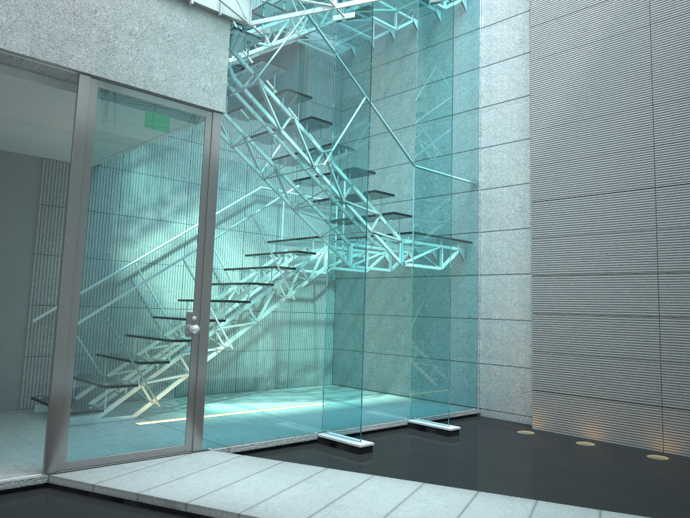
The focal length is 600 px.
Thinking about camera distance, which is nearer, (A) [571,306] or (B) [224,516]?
(B) [224,516]

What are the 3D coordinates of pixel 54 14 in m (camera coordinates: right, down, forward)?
(-1.49, -1.15, 3.07)

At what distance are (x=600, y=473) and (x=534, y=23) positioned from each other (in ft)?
12.1

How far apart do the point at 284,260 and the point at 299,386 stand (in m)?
0.85

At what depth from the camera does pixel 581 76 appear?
4.86 metres

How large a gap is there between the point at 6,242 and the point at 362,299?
2.86 meters

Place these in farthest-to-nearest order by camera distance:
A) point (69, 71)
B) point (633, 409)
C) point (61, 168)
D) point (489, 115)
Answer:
point (489, 115) → point (61, 168) → point (633, 409) → point (69, 71)

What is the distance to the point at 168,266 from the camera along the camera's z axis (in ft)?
11.3

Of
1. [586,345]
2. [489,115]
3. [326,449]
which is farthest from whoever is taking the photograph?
[489,115]

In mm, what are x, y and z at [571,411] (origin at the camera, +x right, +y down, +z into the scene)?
(1747, 1335, 4616)

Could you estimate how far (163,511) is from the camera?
262 centimetres

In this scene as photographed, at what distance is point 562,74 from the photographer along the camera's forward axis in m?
4.98

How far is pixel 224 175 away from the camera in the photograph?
3.74m

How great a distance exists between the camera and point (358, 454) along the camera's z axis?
12.4 ft

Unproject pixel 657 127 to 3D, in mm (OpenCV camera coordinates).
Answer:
(2289, -809, 4376)

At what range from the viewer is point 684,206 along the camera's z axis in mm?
4184

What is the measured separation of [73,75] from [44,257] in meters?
2.16

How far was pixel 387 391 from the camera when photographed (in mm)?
4624

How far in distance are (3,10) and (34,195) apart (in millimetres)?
2220

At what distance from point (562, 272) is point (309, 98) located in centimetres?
243

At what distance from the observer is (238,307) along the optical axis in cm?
374

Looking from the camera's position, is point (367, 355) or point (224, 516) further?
point (367, 355)

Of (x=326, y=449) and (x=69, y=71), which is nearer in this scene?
(x=69, y=71)
